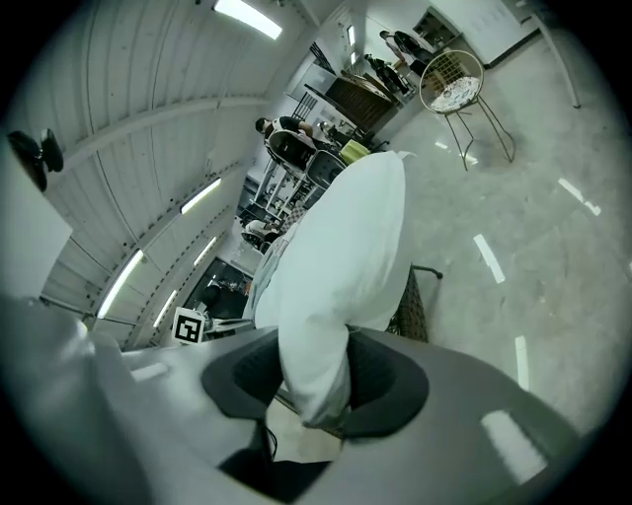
What depth does the camera see the spot at pixel (184, 258) at, in feet? No need to be exact.
Answer: 12 feet
The spot at pixel (210, 136) is how far from the camera, in feet? No need to be exact.
Answer: 7 feet
hey which is further back, the spot at pixel (205, 167) or the spot at pixel (417, 228)
Answer: The spot at pixel (205, 167)
Can you measure the spot at pixel (447, 203) to the spot at pixel (294, 220), in feet? No need to be exact.
Answer: 8 feet
